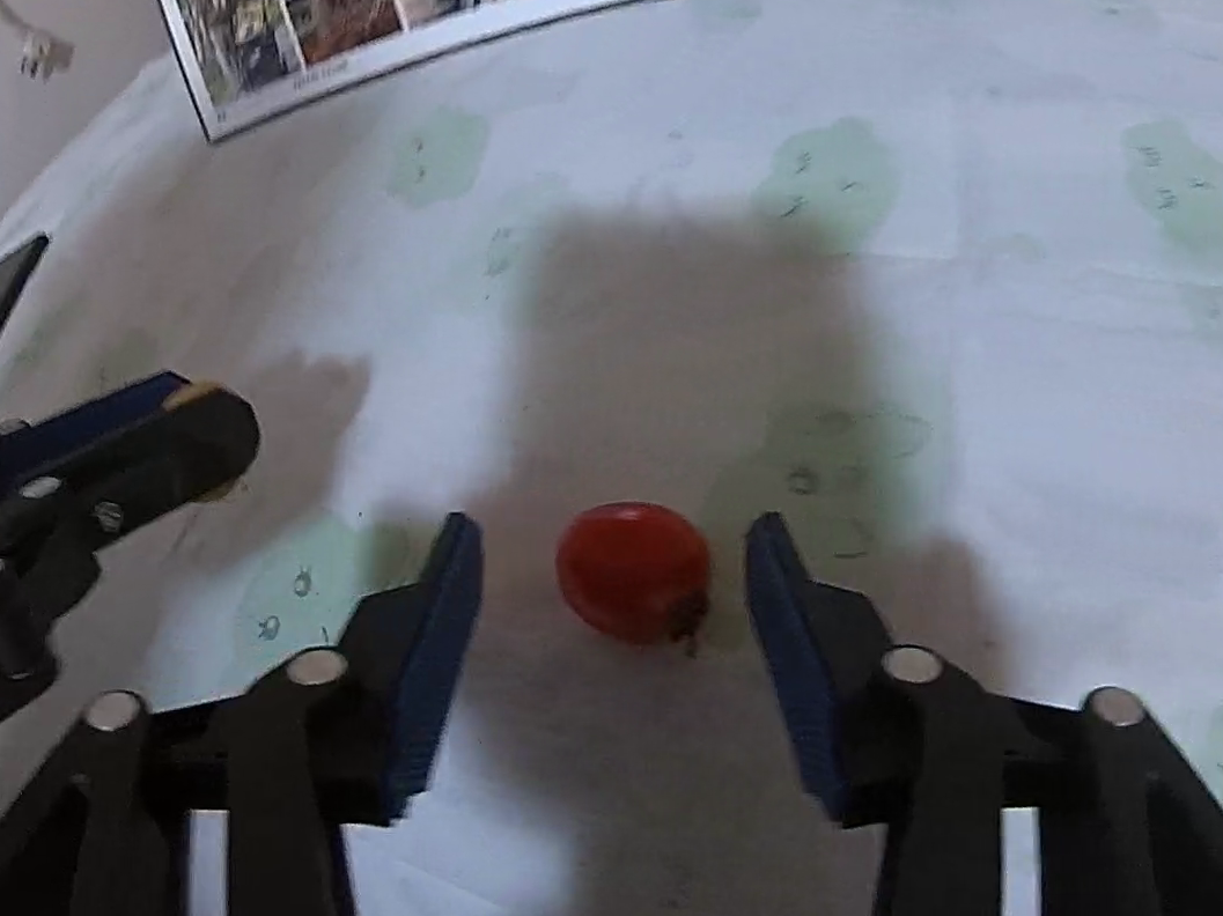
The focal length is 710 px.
Q1. What's the red tomato's width? Roughly is fine.
A1. I'd say 3 centimetres.

Q2. Give me the range from the camera to the red tomato. Roughly is fine.
A2. Looks like 12 centimetres.

